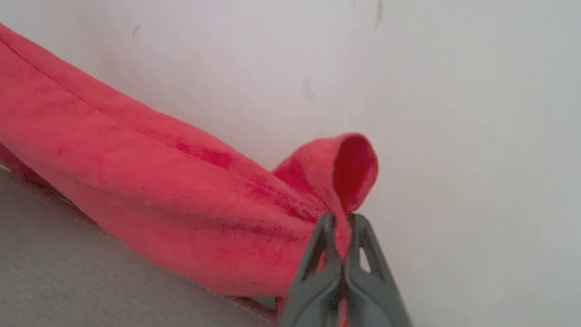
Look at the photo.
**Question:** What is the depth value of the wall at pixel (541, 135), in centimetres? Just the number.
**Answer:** 19.5

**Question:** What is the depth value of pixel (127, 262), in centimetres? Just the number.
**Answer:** 30.4

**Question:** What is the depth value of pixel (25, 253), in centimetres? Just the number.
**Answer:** 29.5

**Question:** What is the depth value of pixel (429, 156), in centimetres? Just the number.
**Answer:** 23.7

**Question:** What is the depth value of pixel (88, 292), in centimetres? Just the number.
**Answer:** 27.4

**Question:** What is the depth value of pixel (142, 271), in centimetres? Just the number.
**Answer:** 29.9

